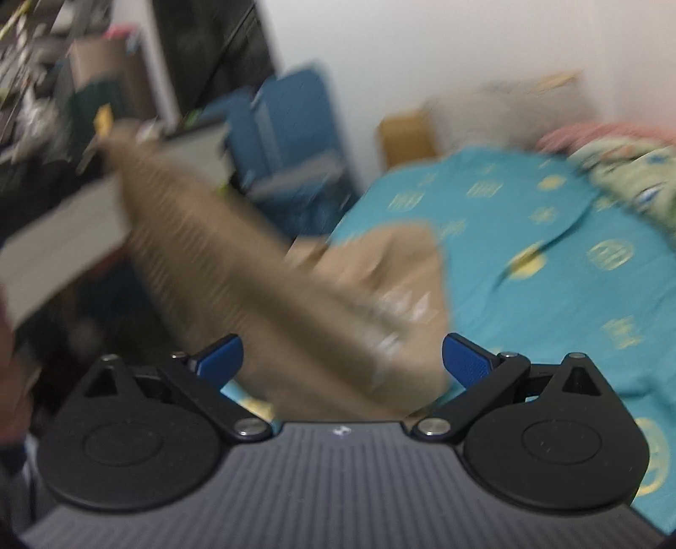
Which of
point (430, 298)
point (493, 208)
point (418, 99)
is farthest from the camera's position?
point (418, 99)

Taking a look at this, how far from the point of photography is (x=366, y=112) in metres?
1.29

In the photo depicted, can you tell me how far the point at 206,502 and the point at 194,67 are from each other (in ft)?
7.00

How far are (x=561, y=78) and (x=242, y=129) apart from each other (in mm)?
1500

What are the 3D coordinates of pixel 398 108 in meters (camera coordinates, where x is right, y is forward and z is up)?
(0.233, 1.227, 0.658)

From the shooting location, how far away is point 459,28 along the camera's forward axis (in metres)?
0.95

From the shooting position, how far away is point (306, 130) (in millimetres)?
1382

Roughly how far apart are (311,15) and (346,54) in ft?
0.90

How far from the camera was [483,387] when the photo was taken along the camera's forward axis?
0.07 m

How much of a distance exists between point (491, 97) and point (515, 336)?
0.98 m

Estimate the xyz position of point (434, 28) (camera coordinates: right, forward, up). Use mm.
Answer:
(370, 988, 956)

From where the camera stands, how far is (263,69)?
4.575 feet

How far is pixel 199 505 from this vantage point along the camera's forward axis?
3.3 centimetres

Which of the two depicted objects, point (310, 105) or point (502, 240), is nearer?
point (502, 240)

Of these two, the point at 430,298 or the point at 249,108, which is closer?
the point at 430,298

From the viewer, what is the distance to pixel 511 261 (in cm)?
41.6

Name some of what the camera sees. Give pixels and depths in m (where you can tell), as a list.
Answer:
- bed (549,254): 0.427 m
- tan sweater (262,279)

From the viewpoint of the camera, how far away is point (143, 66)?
147.5 cm
